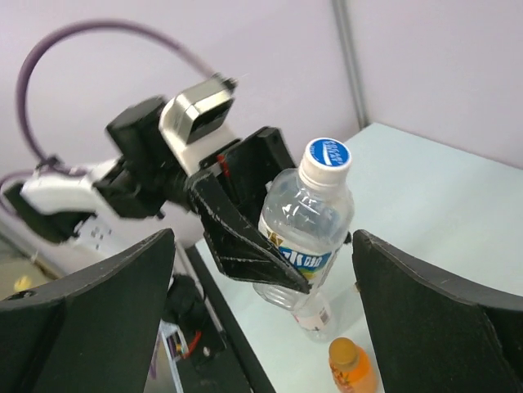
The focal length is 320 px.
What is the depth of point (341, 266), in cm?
69.7
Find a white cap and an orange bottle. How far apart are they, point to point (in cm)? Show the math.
White cap: pixel (325, 163), depth ≈ 19.2 cm
Orange bottle: pixel (351, 368), depth ≈ 44.2 cm
Gap across the image ≈ 27.1 cm
Depth gap = 44.2 - 19.2 = 25.0 cm
Straight-line distance = sqrt(gap across the image^2 + depth gap^2) = sqrt(27.1^2 + 25.0^2) = 36.9 cm
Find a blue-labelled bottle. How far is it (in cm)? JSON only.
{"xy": [307, 212], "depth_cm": 21.7}
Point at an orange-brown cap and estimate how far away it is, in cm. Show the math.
Position in the image: (341, 350)
Opposite edges: (329, 354), (358, 354)
Apparent size = 358 - 329 = 29 px
Real size ≈ 4.0 cm
Distance from the camera = focal length * real size / apparent size = 320 * 4.0 / 29 = 44.1 cm
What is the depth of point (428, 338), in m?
0.079
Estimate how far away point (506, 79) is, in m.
0.629
